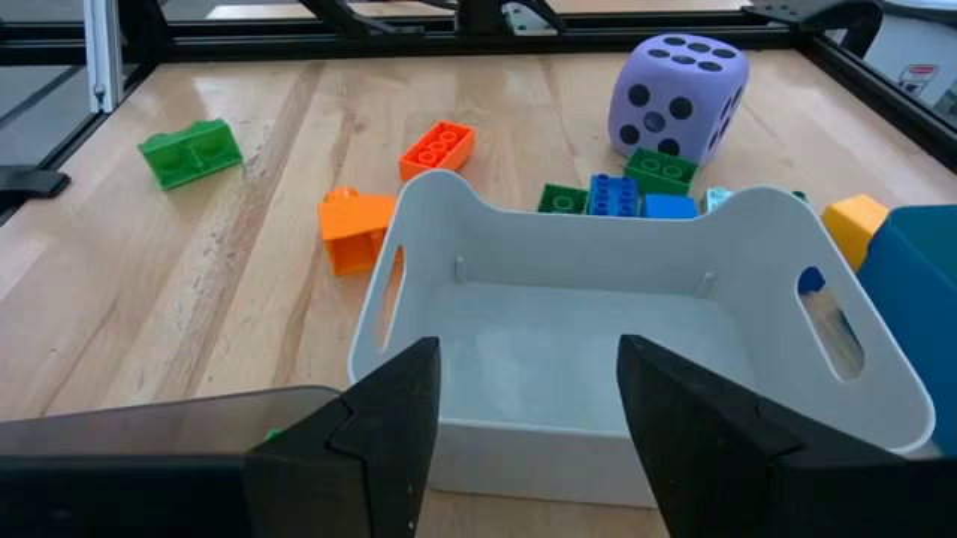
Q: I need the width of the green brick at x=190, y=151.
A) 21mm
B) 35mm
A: B
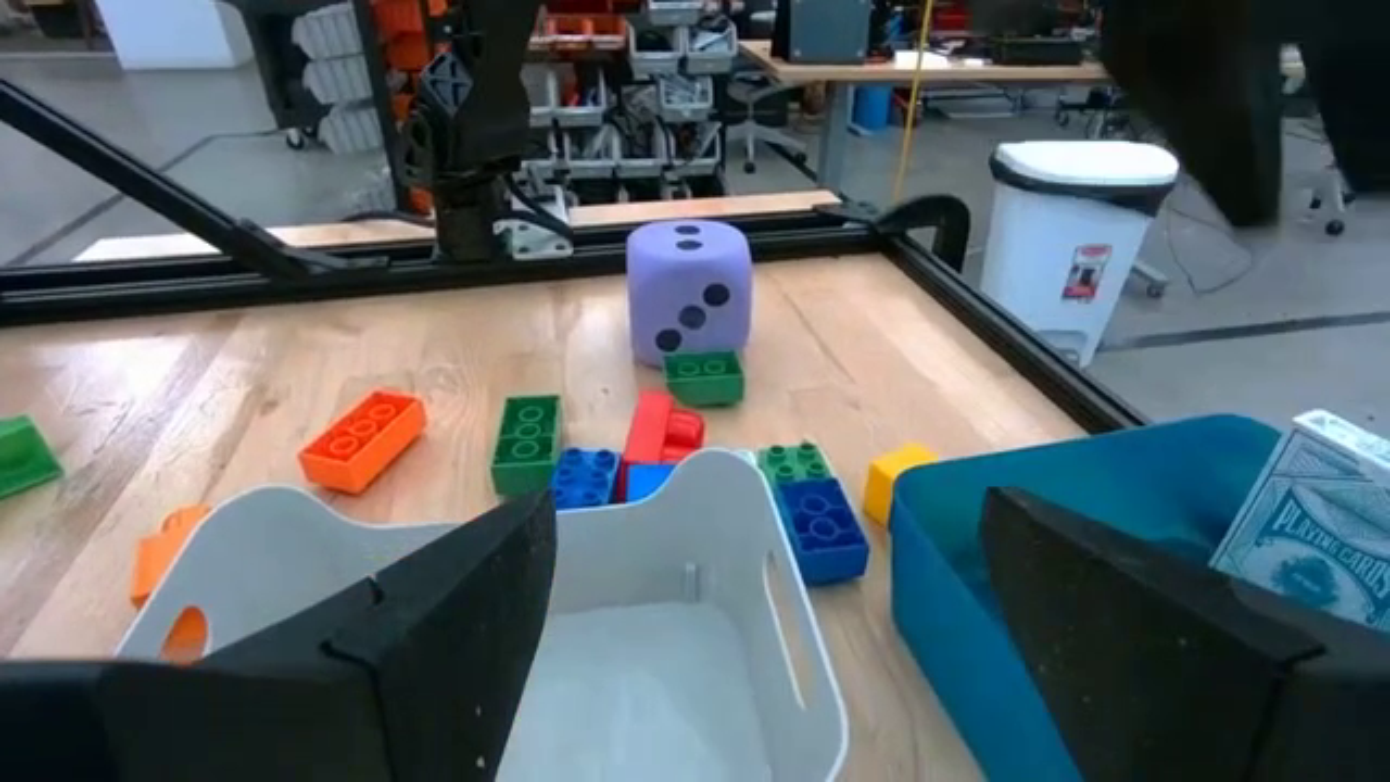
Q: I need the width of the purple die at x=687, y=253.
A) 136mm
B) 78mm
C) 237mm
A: B
